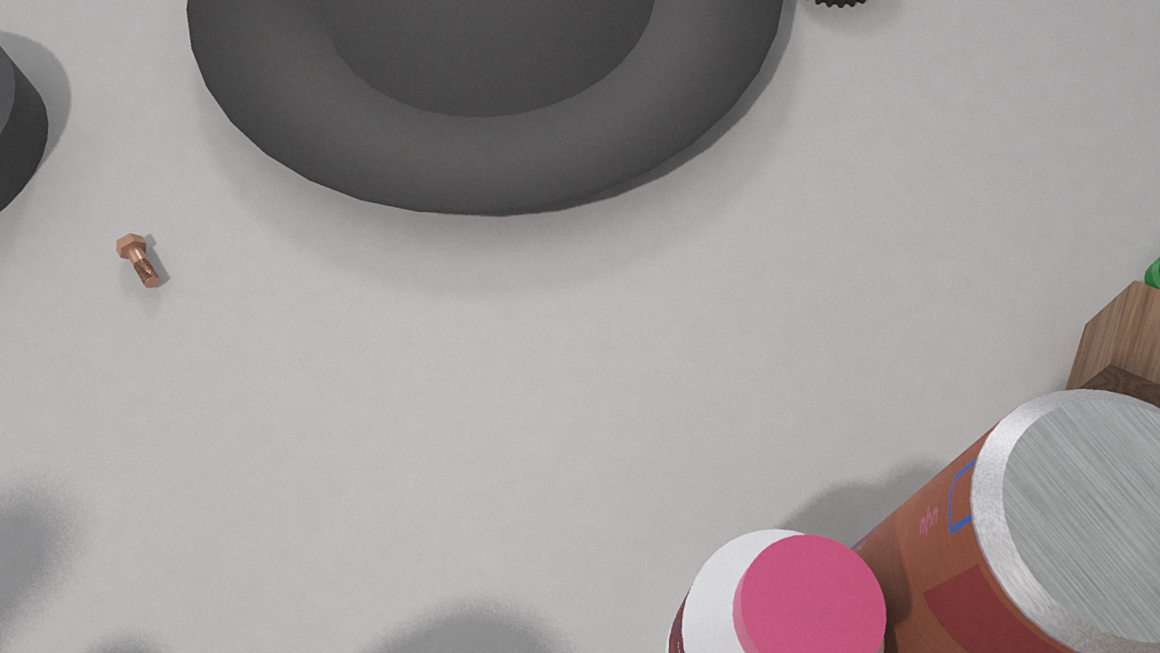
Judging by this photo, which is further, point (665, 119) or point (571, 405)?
point (665, 119)

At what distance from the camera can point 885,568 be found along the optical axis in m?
0.223

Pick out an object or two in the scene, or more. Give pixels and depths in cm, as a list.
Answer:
- bolt [138, 258]: 34.2 cm

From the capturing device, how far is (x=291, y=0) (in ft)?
1.302

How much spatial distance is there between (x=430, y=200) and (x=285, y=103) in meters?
0.080

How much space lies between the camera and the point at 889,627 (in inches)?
8.95

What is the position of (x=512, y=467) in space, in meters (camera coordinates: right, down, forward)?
(-0.023, 0.049, 0.311)

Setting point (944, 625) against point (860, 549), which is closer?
point (944, 625)

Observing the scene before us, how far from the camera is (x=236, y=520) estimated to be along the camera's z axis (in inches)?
12.01

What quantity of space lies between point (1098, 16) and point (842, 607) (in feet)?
1.087

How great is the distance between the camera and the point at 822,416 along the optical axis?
317 millimetres

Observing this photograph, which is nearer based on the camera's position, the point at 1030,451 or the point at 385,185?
the point at 1030,451

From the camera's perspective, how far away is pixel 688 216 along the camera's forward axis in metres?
0.354

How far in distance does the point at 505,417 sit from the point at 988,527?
0.182m

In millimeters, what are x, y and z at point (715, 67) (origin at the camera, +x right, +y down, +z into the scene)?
(55, -106, 369)

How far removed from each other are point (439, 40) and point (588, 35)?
0.211 ft

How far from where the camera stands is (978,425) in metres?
0.315

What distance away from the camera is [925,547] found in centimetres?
19.6
